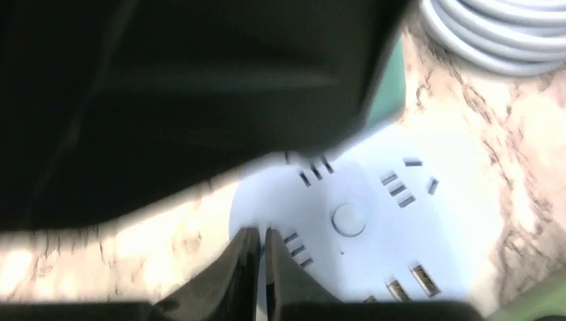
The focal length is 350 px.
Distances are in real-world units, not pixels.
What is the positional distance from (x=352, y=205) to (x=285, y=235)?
0.251 ft

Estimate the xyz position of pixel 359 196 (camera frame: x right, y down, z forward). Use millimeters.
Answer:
(37, 17, 171)

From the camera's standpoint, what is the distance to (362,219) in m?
0.166

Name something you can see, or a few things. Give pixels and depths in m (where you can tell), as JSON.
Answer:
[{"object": "socket", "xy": [366, 224], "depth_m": 0.166}, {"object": "coiled grey cable", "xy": [511, 14]}]

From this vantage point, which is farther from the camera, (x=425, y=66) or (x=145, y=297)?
(x=425, y=66)

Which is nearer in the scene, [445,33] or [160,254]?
[160,254]

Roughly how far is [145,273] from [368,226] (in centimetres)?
11.5

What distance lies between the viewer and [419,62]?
0.211 meters

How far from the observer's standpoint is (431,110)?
0.654 ft

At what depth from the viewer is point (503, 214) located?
177mm

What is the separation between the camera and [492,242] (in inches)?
6.78

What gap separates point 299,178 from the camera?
182 mm

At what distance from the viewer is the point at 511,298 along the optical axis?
162 millimetres

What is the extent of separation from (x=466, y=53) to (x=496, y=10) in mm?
25

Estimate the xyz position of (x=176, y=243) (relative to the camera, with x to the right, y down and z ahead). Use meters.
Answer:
(-0.056, 0.043, 0.182)

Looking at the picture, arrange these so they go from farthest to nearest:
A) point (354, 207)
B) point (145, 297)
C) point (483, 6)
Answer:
1. point (483, 6)
2. point (354, 207)
3. point (145, 297)

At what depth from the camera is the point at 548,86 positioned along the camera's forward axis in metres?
0.200

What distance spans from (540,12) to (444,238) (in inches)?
5.17
